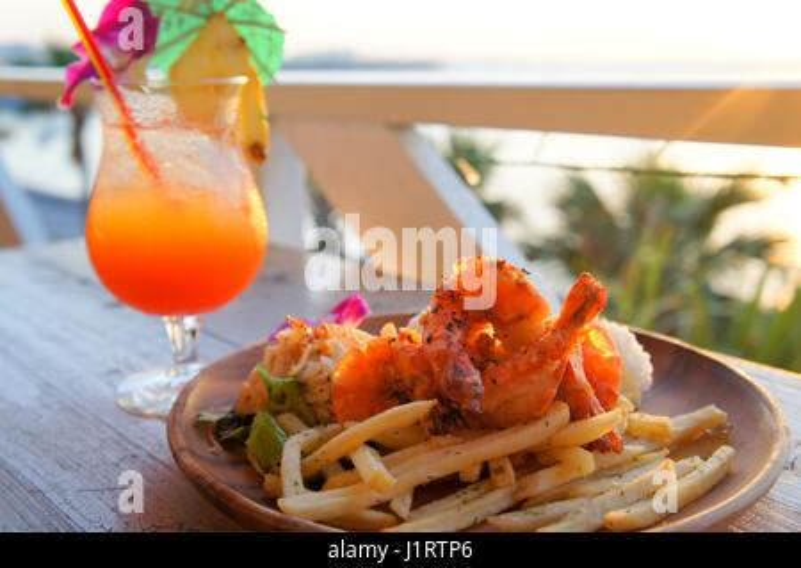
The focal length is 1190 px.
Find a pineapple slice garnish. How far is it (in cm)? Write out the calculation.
Location: (223, 64)
Edge pixels: (198, 34), (262, 161)
Apparent size = sqrt((262 - 198)**2 + (161 - 34)**2) = 142 px
Actual size ~ 7.4 cm
Distance = focal length * actual size / apparent size = 1190 * 7.4 / 142 = 62.0 cm
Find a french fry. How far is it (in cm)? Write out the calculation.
Location: (428, 469)
Edge pixels: (285, 511), (566, 419)
Apparent size = sqrt((566 - 285)**2 + (511 - 419)**2) = 296 px
Actual size ~ 11.8 cm
Distance = focal length * actual size / apparent size = 1190 * 11.8 / 296 = 47.4 cm
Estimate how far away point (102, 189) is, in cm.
61.2
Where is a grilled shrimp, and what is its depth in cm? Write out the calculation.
Location: (540, 362)
Edge pixels: (490, 426), (600, 285)
Apparent size = sqrt((600 - 490)**2 + (426 - 285)**2) = 179 px
Actual size ~ 7.3 cm
Distance = focal length * actual size / apparent size = 1190 * 7.3 / 179 = 48.5 cm
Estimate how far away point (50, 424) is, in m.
0.59
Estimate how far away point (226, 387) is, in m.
0.57
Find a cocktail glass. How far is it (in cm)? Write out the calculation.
Location: (175, 219)
Edge pixels: (164, 415), (182, 84)
Apparent size = sqrt((182 - 164)**2 + (415 - 84)**2) = 331 px
Actual size ~ 17.0 cm
Distance = focal length * actual size / apparent size = 1190 * 17.0 / 331 = 61.1 cm
